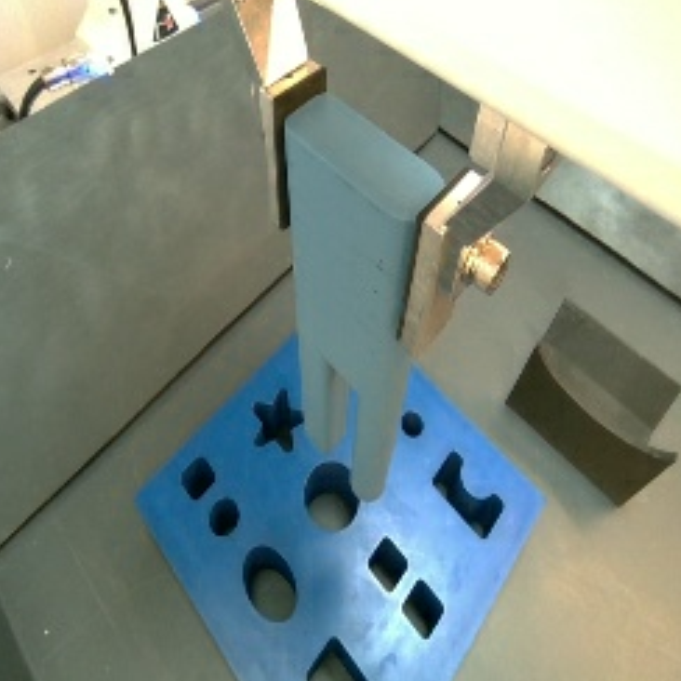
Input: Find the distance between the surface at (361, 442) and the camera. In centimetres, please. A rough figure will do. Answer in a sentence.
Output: From the viewpoint of this photo, the surface at (361, 442) is 21 centimeters away.
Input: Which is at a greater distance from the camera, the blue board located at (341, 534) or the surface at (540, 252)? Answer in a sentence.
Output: Of the blue board located at (341, 534) and the surface at (540, 252), the one sitting further away is the surface at (540, 252).
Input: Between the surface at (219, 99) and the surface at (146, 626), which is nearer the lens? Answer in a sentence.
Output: Of the surface at (146, 626) and the surface at (219, 99), the one in front from the camera's view is the surface at (146, 626).
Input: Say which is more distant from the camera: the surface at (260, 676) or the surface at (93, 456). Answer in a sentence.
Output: Of the surface at (260, 676) and the surface at (93, 456), the one sitting further away is the surface at (93, 456).
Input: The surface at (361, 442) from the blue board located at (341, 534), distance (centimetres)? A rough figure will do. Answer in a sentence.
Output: Measured point to point, the surface at (361, 442) and the blue board located at (341, 534) are 14 centimeters apart.
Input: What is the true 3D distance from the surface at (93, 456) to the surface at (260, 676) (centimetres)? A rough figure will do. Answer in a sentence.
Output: The distance from the surface at (93, 456) to the surface at (260, 676) is 23 centimeters.
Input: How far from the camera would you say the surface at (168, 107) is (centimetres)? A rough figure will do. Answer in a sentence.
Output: The camera is separated from the surface at (168, 107) by 41 centimeters.
